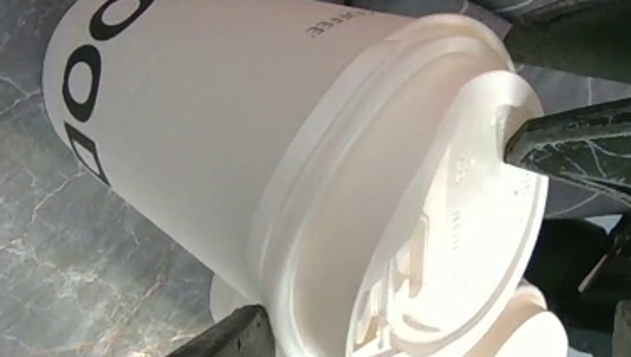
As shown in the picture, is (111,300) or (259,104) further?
(111,300)

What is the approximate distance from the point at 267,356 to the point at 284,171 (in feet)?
0.12

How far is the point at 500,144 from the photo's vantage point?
15.9 cm

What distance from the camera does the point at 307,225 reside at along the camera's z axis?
0.14m

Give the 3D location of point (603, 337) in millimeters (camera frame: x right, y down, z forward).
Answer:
(153, 85, 363)

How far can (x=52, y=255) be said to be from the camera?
0.786ft

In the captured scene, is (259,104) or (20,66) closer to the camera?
(259,104)

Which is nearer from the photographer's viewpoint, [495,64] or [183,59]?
[495,64]

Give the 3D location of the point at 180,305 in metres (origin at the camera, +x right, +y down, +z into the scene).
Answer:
(-0.050, 0.049, 0.286)

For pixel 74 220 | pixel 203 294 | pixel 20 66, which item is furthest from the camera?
pixel 203 294

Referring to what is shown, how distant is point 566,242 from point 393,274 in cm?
28.8

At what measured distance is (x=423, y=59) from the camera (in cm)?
14.2

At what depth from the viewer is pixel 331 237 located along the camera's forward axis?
0.14 meters

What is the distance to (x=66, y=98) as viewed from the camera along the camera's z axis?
0.689 ft

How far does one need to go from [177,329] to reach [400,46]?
0.18m

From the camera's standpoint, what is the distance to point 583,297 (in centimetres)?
37.3

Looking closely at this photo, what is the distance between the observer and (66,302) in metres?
0.25

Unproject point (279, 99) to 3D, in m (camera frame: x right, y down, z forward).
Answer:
(-0.007, -0.016, 0.153)

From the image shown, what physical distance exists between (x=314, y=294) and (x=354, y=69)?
0.147 feet

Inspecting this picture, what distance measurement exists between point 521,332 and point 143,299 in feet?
0.44

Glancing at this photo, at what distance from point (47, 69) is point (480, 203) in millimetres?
126

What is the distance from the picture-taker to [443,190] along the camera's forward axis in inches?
5.88

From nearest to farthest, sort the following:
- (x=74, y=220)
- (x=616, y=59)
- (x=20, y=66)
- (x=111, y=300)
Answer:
(x=616, y=59) < (x=20, y=66) < (x=74, y=220) < (x=111, y=300)
